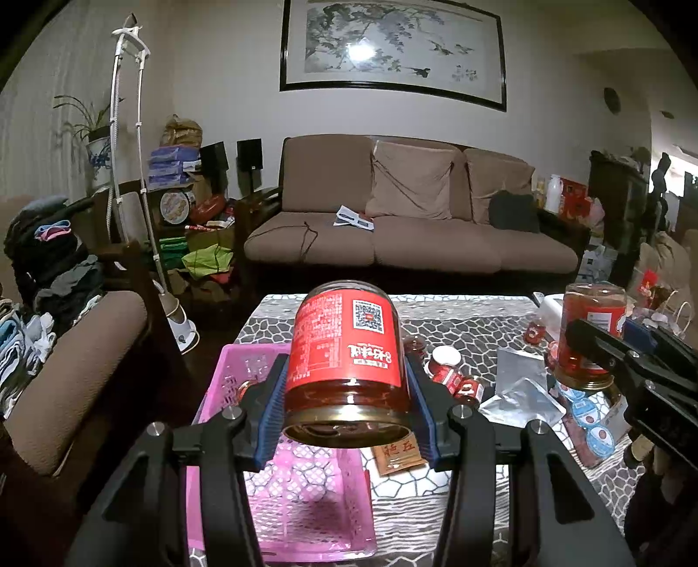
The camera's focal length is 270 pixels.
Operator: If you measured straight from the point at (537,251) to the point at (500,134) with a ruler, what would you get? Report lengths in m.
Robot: 0.94
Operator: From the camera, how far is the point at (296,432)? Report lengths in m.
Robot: 0.10
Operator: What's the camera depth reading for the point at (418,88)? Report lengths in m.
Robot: 1.46
